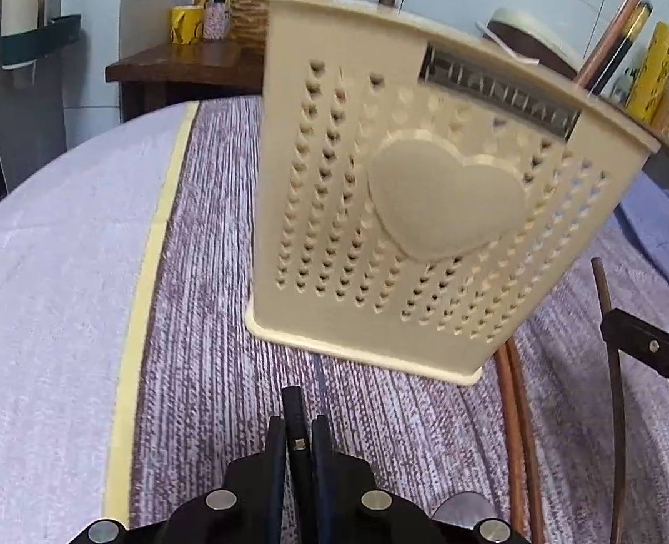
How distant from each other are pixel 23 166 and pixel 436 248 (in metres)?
0.871

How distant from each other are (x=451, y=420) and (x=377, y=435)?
0.042 metres

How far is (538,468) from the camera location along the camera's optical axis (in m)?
0.162

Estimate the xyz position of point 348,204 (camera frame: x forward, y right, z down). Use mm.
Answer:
(135, 5, -24)

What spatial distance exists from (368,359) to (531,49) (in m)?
0.929

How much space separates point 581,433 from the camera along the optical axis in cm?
18.6

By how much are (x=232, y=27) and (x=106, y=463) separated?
2.720ft

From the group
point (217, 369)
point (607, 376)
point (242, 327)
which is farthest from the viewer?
point (607, 376)

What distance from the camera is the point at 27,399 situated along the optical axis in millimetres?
128

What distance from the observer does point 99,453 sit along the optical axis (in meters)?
0.123

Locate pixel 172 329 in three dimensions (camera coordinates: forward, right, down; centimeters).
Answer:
(17.9, -8.1, 2.8)

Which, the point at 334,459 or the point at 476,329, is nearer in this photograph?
the point at 334,459

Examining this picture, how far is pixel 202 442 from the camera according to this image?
14.1 cm

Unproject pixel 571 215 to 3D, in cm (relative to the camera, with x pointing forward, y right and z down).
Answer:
(12.1, 8.8, -2.4)

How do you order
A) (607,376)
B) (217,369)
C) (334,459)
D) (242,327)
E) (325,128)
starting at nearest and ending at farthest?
1. (334,459)
2. (325,128)
3. (217,369)
4. (242,327)
5. (607,376)

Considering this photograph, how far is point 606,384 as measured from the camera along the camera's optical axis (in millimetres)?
224

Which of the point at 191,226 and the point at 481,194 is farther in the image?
the point at 191,226

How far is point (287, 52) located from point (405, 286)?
10.0 centimetres

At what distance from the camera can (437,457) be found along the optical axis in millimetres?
160

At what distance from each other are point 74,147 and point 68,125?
6.2 centimetres

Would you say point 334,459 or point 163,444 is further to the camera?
point 163,444

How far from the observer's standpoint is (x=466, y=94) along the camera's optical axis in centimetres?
10.2

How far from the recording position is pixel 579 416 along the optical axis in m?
0.196
